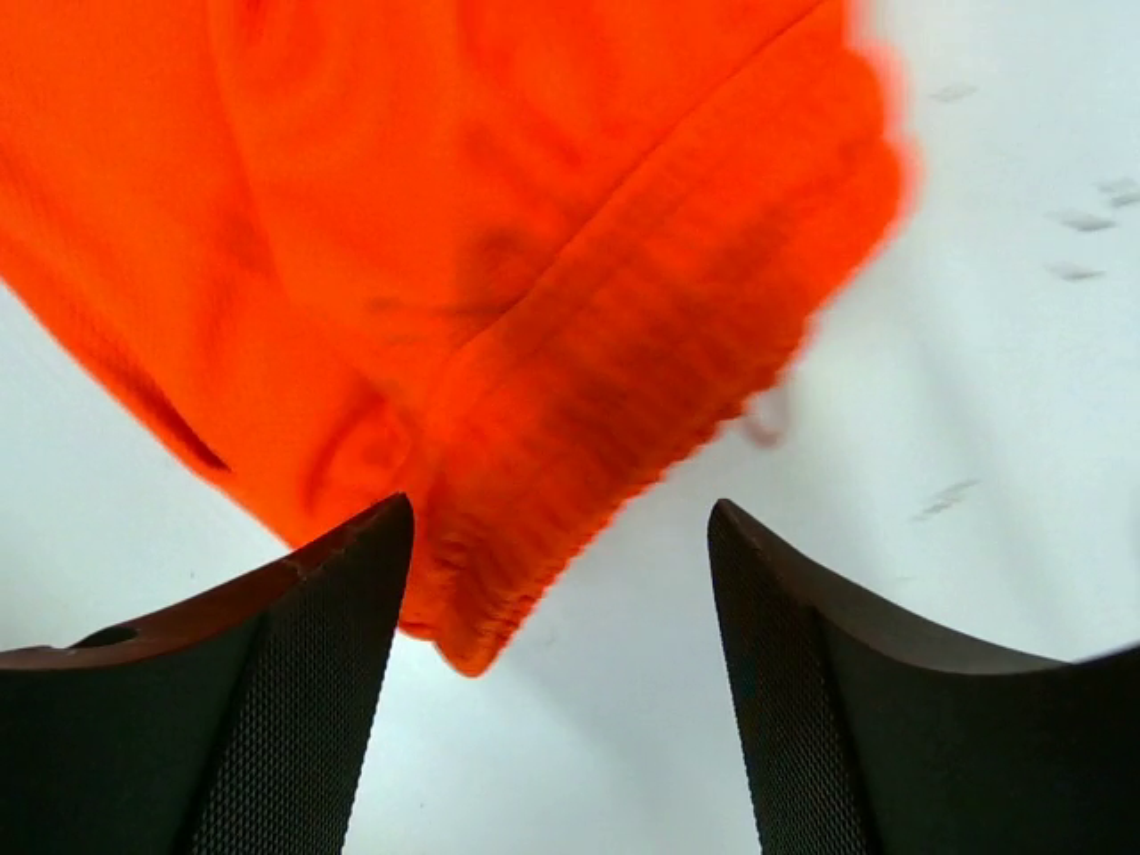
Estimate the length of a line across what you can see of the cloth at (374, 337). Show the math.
Real size ≈ 19.8 cm
Endpoints: (57, 337), (802, 337)
Apparent size = 802 - 57 = 745 px
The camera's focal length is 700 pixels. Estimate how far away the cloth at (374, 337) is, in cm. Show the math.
Distance from the camera = focal length × real size / apparent size = 700 × 19.8 / 745 = 18.6 cm
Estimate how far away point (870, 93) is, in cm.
16.5
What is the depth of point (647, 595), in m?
0.243
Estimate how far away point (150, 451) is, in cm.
20.9
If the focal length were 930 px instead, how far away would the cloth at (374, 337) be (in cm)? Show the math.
Distance from the camera = focal length × real size / apparent size = 930 × 19.8 / 745 = 24.7 cm
